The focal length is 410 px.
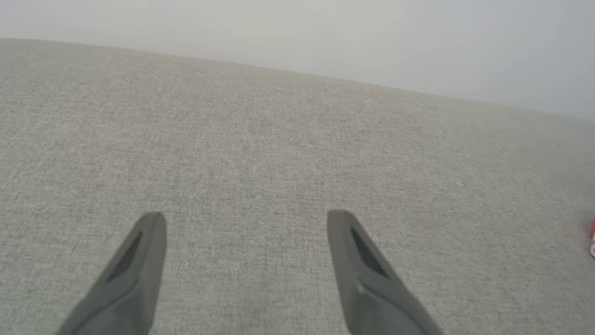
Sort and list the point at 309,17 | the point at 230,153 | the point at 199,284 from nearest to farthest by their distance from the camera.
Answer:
the point at 199,284 < the point at 230,153 < the point at 309,17

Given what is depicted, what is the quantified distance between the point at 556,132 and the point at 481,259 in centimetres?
18.2

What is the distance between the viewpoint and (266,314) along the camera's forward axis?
0.587 ft

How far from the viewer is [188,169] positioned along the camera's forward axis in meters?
0.240

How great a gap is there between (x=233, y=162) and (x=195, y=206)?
44 mm

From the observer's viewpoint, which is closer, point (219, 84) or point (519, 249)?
point (519, 249)

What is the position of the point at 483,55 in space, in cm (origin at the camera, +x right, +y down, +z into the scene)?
(26.2, -15.8, 59.3)

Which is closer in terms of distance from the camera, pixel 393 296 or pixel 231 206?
pixel 393 296

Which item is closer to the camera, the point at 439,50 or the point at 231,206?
the point at 231,206

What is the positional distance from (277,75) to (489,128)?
17.9 centimetres

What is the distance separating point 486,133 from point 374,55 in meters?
0.286

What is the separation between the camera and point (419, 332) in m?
0.074

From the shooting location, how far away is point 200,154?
0.830ft

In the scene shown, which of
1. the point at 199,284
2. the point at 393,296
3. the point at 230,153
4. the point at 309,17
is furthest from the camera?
the point at 309,17

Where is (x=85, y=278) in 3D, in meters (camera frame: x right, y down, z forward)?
(-0.095, 0.050, 0.173)

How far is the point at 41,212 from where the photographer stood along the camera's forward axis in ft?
0.642

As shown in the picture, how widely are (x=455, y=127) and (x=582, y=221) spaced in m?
0.106

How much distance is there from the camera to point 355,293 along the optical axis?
0.084m

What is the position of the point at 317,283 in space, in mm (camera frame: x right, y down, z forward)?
(9, 55, 195)

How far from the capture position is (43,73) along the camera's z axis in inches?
12.19

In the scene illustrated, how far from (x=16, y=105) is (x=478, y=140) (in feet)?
1.114

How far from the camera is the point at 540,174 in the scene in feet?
0.957

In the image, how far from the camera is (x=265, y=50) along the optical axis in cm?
55.5
